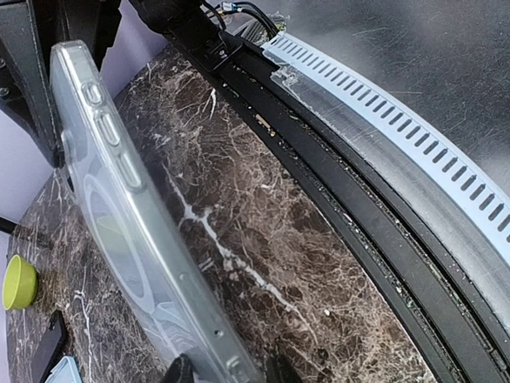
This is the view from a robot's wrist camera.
Would packing the black phone at pixel (54,339) away shrink the tally of items left of the gripper in the camera's view?

yes

Would shifting the gripper slightly leftward, as seen by the camera, bring it nearer to the black phone at pixel (54,339)?

yes

